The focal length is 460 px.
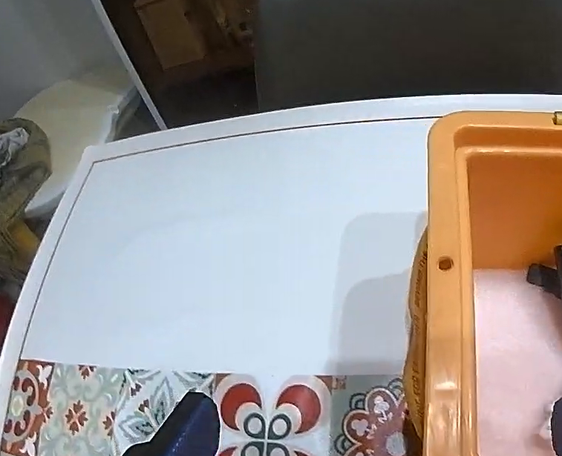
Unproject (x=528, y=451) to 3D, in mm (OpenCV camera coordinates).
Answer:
(149, 140, 228)

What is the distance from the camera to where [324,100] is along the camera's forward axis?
53.5 cm

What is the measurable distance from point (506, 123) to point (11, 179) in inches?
47.06

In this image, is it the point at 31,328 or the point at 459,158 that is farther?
the point at 31,328

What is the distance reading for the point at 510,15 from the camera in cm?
42.9

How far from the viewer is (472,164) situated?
230 millimetres

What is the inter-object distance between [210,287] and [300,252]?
0.273 feet

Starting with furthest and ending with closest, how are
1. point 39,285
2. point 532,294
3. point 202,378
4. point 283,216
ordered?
point 39,285, point 283,216, point 202,378, point 532,294

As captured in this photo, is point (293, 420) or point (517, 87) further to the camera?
point (517, 87)

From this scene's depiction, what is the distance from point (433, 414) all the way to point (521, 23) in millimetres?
470

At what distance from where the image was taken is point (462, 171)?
0.219 meters

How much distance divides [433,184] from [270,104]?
381mm

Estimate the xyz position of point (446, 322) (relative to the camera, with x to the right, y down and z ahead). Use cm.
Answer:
(6.2, 3.6, 16.2)

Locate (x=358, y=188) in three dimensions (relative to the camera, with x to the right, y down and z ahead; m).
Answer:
(0.069, -0.036, 0.406)

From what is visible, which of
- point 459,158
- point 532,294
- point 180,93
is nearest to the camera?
point 459,158

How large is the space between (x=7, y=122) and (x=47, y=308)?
0.939 metres

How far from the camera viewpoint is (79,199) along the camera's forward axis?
0.531 meters

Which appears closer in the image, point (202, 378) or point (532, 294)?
point (532, 294)

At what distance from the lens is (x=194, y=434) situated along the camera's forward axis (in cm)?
9.9

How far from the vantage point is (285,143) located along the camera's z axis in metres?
0.471

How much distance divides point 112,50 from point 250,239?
4.081 feet

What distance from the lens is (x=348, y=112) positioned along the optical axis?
474mm

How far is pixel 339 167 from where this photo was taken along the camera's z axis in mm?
428
